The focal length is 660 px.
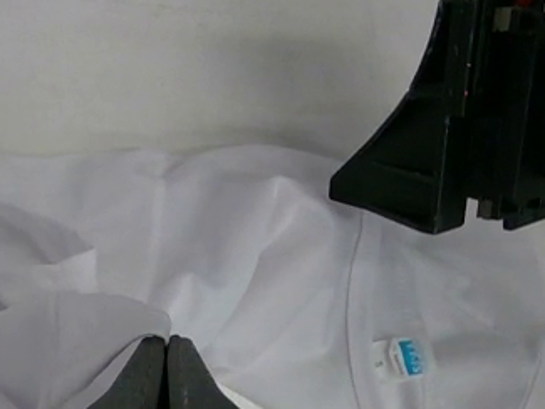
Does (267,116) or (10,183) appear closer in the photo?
(10,183)

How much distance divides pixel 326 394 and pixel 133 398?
30.1cm

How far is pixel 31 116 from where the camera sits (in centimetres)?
37.2

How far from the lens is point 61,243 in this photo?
34.2cm

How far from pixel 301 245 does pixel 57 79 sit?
17.4 cm

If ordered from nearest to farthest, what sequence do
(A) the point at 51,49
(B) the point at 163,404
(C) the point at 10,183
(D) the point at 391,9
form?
(B) the point at 163,404, (C) the point at 10,183, (A) the point at 51,49, (D) the point at 391,9

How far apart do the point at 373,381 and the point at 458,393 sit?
6.0 cm

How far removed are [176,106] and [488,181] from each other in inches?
7.71

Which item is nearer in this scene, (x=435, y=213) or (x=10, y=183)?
(x=435, y=213)

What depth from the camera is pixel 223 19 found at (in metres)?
0.450

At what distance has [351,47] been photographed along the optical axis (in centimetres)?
48.4

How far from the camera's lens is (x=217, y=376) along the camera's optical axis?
0.360 metres

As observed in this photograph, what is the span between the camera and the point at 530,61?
0.280 m

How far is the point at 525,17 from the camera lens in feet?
0.915

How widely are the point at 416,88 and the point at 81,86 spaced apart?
195mm

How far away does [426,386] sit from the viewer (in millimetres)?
412

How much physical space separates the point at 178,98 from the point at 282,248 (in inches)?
4.68

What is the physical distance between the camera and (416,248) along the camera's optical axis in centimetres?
44.4

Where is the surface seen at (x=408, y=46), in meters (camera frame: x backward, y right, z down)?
(-0.505, 0.095, -0.112)

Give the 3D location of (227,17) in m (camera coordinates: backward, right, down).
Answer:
(-0.451, -0.031, -0.123)

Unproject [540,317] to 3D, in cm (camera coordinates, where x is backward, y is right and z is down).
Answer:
(-46.4, 17.8, 7.7)

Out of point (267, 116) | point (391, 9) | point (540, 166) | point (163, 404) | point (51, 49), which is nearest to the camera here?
point (163, 404)
